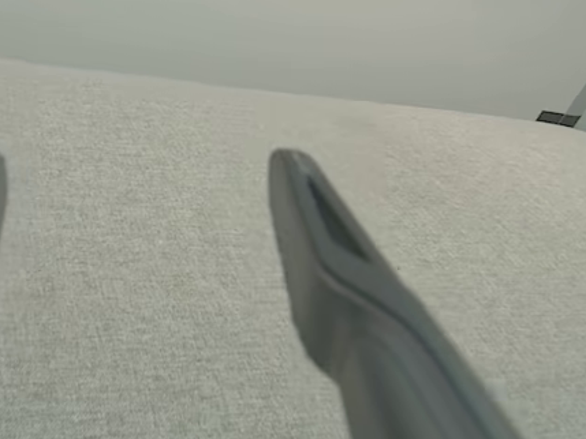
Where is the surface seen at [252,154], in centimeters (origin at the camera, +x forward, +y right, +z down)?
(40.2, -2.4, -3.8)

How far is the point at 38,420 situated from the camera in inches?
8.45

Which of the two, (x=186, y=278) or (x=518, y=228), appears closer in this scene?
(x=186, y=278)

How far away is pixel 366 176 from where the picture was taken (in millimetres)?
434

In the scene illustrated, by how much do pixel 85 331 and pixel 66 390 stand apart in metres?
0.027

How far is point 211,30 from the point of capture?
67.7 cm

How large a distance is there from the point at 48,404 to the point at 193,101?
266mm

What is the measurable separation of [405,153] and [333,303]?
1.359 ft

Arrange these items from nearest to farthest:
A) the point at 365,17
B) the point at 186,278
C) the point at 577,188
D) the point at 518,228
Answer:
1. the point at 186,278
2. the point at 518,228
3. the point at 577,188
4. the point at 365,17

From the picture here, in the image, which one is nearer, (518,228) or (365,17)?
(518,228)

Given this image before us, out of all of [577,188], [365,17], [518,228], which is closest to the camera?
[518,228]

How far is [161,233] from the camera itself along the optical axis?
1.012 feet

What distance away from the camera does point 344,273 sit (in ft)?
0.283

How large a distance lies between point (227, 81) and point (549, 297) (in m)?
0.426

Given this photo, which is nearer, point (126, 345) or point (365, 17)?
point (126, 345)

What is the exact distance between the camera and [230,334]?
0.914 ft

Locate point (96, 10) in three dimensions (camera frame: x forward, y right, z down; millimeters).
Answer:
(616, -187, -205)

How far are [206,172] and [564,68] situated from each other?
0.652m

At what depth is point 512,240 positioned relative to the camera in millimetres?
438

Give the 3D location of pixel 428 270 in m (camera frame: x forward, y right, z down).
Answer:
(0.374, 0.066, 0.024)

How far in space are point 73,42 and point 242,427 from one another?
497 mm

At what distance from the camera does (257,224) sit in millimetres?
343

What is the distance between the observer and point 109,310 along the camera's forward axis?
10.26 inches
